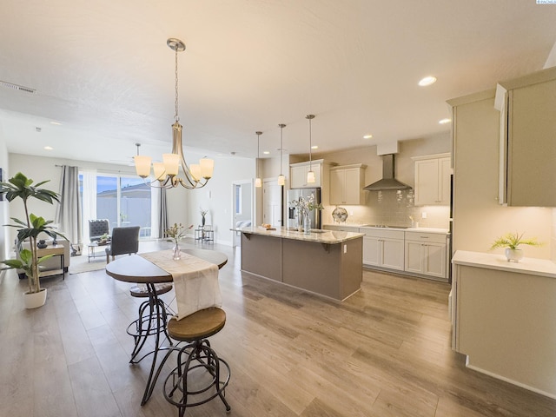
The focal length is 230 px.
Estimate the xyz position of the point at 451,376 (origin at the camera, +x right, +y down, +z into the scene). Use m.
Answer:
(1.45, 1.40, 1.94)

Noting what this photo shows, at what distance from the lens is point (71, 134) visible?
486 cm

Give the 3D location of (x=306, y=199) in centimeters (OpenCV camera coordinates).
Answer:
(71, -23, 581)

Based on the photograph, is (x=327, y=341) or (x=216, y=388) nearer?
(x=216, y=388)

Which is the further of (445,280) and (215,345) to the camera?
(445,280)

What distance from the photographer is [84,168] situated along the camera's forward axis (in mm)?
7602

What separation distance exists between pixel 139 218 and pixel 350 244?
27.8 feet

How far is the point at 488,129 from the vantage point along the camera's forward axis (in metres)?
2.31

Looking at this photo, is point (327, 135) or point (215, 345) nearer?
point (215, 345)

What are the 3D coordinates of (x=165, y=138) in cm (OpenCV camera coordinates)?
(-229, -143, 473)

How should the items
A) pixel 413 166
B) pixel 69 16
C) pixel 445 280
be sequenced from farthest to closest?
pixel 413 166
pixel 445 280
pixel 69 16

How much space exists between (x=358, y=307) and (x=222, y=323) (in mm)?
2181

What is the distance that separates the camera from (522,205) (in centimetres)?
184

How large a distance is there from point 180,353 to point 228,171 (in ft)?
22.2

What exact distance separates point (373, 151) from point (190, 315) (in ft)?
16.8

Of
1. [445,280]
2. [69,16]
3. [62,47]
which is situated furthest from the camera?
[445,280]

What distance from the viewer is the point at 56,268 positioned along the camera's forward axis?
4613mm

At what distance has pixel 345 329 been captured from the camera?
8.70 ft

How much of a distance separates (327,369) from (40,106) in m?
4.69

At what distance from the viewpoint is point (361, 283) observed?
413 cm

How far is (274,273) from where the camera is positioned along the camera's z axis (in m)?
4.26

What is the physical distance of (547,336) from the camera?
174 cm

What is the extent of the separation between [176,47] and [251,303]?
3.09 m
